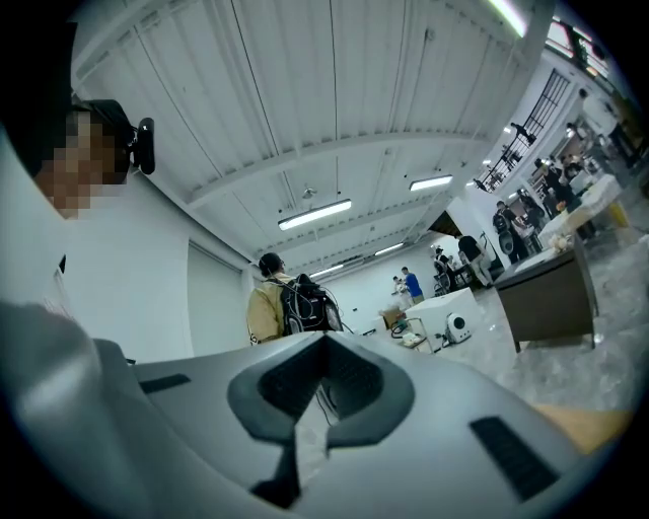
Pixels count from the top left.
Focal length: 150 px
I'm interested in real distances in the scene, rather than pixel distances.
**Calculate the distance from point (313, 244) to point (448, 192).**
351 cm

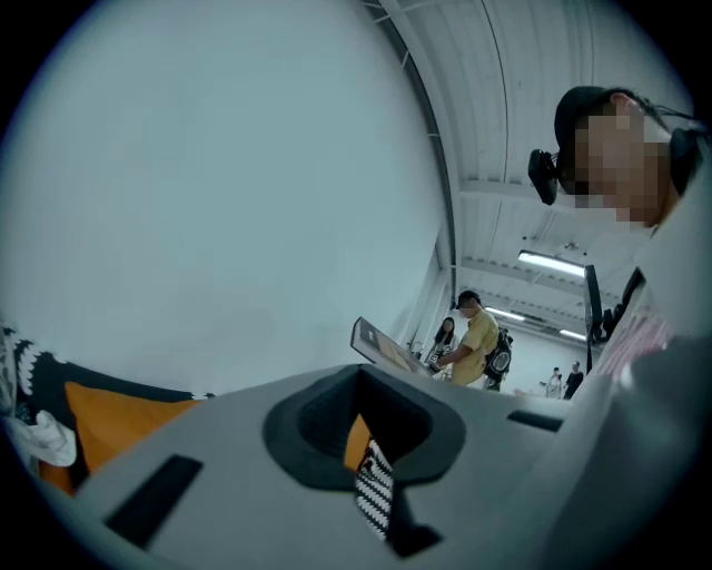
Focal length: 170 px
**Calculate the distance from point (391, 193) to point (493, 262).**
265 cm

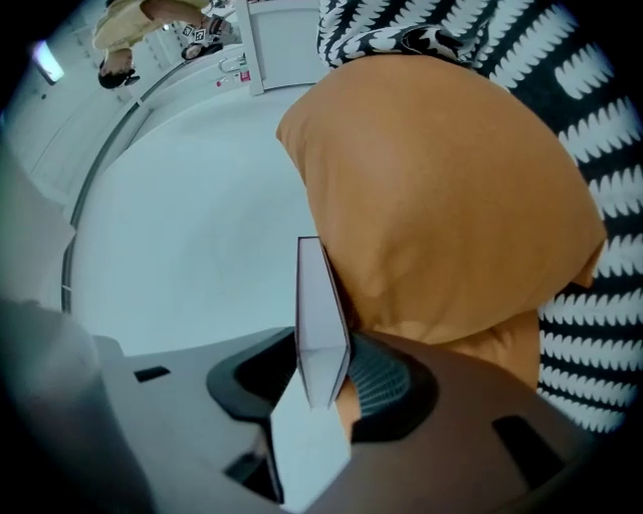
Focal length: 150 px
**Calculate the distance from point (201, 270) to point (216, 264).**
5 cm

